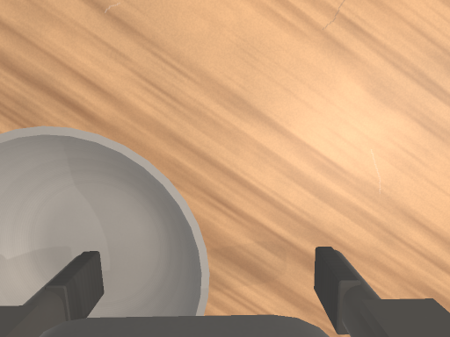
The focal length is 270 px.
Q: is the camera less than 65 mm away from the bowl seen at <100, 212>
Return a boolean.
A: False
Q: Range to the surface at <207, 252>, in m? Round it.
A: Roughly 0.14 m from the viewpoint.
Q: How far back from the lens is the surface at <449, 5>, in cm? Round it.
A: Maybe 12 cm.
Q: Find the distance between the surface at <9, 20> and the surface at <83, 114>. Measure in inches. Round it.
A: About 2 in.
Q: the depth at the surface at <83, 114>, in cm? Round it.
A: I'd estimate 13 cm.
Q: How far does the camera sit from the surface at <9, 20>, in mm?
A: That's 122 mm.
